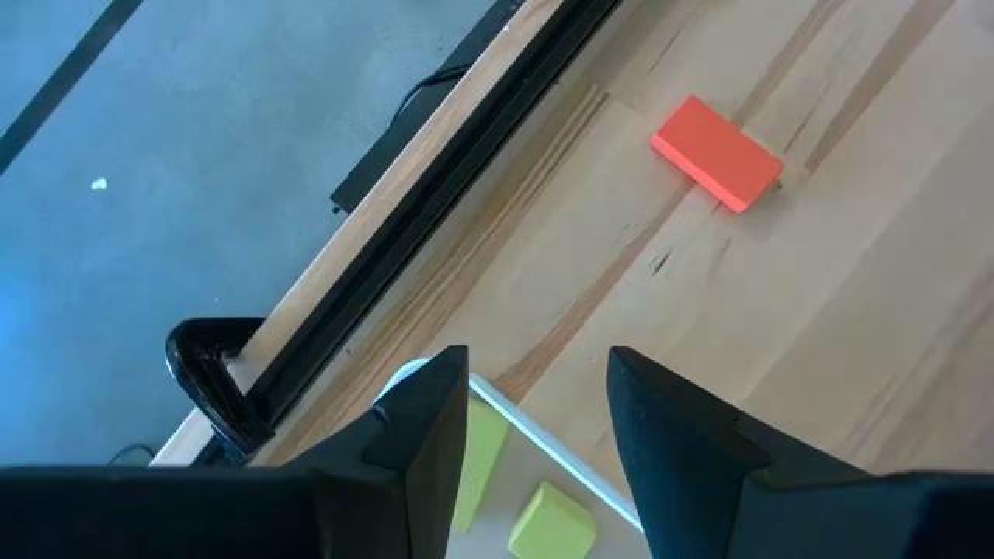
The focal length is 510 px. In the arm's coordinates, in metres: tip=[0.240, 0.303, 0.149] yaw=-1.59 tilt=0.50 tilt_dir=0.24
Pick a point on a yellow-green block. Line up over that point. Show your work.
Yellow-green block: pixel (553, 534)
Spot straight below the gripper: (563, 358)
Error right in the picture ≈ -0.005 m
Error up in the picture ≈ -0.080 m
Picture right, in the arm's axes = (cos(yaw), sin(yaw)) = (cos(-1.59), sin(-1.59)) = (-0.019, -1.000)
Picture up, in the arm's axes = (-sin(yaw), cos(yaw)) = (1.000, -0.019)
Move = error right · picture right + error up · picture up = -0.005 · (-0.019, -1.000) + (-0.080) · (1.000, -0.019) = (-0.080, 0.007) m
Target = tip + move = (0.240, 0.303) + (-0.080, 0.007) = (0.160, 0.310) m
Distance to move = √((-0.080)² + 0.007²) = 0.080 m
Lined up before moving (within 0.02 m)? 0.080 ≥ 0.02, so no
